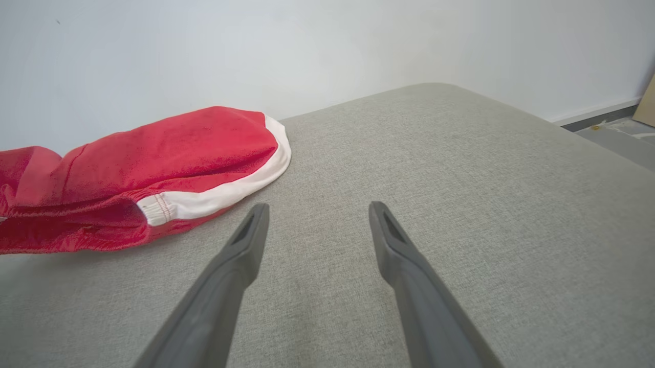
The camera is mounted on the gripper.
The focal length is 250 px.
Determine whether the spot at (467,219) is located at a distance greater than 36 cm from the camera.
no
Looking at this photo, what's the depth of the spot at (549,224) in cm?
around 17.4 cm
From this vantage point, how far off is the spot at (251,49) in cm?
around 51.2 cm
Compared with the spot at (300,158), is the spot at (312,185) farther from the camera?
no
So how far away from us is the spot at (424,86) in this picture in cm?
around 46.8 cm
